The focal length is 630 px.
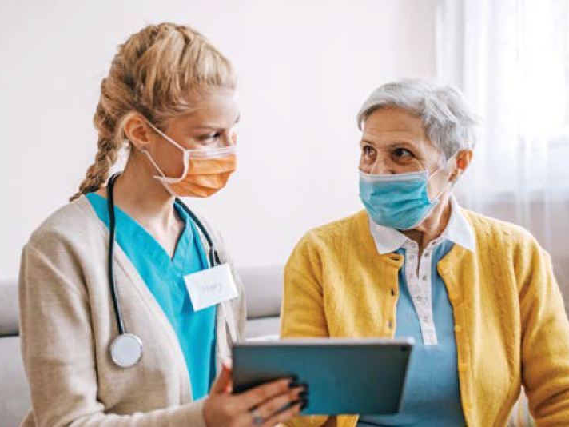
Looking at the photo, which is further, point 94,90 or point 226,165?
point 94,90

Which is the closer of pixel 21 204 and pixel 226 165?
pixel 226 165

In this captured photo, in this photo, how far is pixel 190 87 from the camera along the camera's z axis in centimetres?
124

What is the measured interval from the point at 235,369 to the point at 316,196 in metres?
1.93

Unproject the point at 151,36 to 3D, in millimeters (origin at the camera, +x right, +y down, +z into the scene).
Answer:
(-269, -358, 1275)

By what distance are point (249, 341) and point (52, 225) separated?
50 centimetres

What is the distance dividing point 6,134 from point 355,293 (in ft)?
4.66

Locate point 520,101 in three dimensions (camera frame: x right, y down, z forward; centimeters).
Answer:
(94, -44, 252)

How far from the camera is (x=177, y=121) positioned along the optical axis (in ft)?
4.14

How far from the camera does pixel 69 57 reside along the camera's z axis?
231 centimetres

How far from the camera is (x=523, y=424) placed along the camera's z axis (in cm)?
181

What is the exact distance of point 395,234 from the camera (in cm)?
155

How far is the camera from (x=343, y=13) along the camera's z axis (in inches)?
114

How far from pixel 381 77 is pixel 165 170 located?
1.90 meters

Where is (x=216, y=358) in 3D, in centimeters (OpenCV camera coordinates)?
(-15, 31, 136)

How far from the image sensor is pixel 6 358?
6.65 ft

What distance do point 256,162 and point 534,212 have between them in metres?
1.14

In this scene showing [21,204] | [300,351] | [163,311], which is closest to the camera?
[300,351]

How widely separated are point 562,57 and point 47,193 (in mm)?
1937

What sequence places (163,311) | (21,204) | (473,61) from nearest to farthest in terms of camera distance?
(163,311)
(21,204)
(473,61)

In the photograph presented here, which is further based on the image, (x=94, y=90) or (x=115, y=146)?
(x=94, y=90)

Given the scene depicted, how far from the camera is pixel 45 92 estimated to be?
2274mm

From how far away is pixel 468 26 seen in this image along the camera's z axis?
279cm
